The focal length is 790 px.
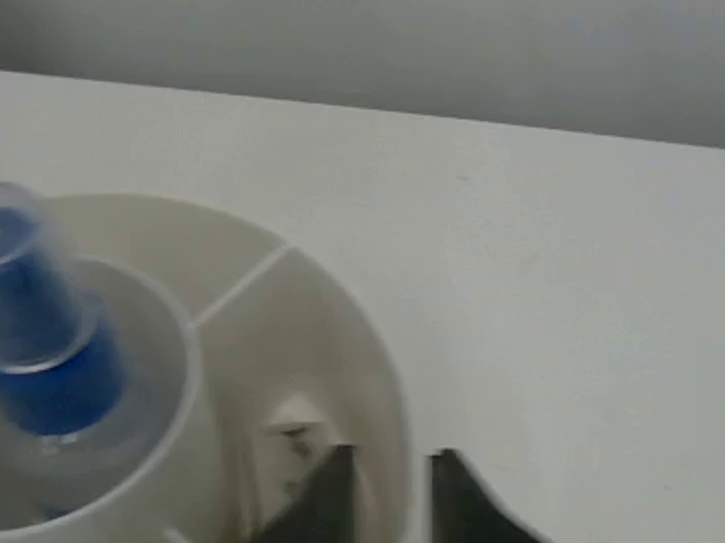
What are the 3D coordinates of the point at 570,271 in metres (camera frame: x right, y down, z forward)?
(0.087, 0.000, 0.324)

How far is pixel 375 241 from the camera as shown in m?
0.330

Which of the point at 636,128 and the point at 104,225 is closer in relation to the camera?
the point at 104,225

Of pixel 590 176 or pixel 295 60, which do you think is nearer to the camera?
pixel 590 176

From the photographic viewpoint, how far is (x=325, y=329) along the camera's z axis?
0.198m

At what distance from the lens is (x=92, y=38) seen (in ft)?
1.608

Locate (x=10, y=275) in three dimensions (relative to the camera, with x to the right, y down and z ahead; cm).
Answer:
(-5.0, 0.1, 11.4)

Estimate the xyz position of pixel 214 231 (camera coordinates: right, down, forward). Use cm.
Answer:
(-3.9, -1.0, 21.0)

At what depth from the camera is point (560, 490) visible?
0.258 metres

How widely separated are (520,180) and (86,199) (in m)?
0.209

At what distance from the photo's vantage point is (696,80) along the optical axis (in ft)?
1.507

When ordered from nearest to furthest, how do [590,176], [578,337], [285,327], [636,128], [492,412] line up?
[285,327], [492,412], [578,337], [590,176], [636,128]

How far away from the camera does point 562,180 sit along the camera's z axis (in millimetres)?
361

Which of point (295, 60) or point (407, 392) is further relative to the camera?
point (295, 60)

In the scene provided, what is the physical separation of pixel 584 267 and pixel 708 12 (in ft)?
0.652

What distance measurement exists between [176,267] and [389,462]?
0.271 ft

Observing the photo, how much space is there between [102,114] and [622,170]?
0.790 ft

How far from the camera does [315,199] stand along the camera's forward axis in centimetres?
34.4

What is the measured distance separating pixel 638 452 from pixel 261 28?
1.069 feet

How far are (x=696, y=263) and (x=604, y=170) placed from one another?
0.064 meters

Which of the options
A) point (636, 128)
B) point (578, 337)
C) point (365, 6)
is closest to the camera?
point (578, 337)

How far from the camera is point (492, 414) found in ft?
0.909

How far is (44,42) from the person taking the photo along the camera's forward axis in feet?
1.625
